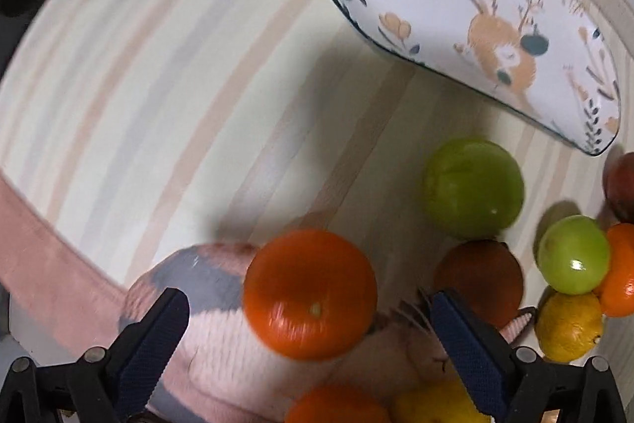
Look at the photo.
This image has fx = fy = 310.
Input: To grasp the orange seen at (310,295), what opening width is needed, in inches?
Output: 2.4 inches wide.
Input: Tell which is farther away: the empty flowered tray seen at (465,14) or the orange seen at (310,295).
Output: The empty flowered tray is further.
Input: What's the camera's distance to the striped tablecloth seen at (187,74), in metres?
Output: 0.151 metres from the camera.
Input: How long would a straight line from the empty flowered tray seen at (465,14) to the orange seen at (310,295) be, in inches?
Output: roughly 7.5 inches
